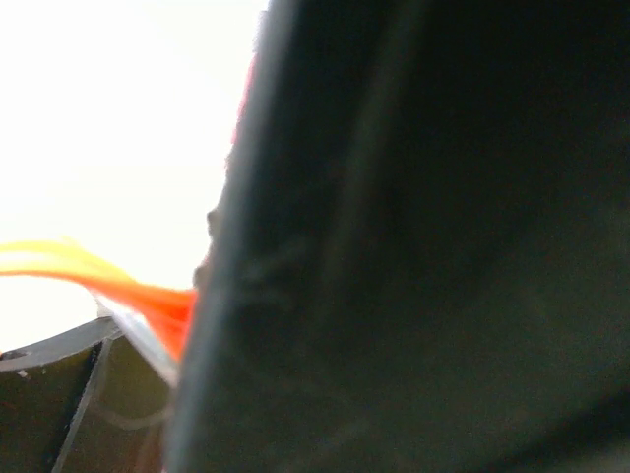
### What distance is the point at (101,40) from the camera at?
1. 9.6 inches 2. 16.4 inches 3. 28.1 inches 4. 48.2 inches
2. 16.4 inches

